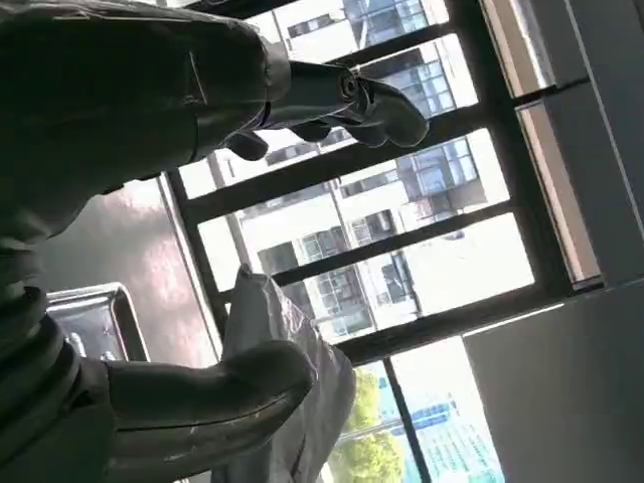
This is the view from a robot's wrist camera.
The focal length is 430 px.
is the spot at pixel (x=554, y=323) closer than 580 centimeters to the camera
Yes.
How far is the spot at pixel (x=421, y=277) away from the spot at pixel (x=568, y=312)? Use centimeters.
Just about 91.6 centimeters.
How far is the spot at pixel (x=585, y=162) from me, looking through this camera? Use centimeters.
The depth is 259.8 centimeters.
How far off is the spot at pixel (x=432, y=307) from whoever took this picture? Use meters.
I'd say 2.737 meters.
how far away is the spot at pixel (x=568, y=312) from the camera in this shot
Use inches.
Maybe 104.0 inches.
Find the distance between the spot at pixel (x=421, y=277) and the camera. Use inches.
It's about 107.8 inches away.
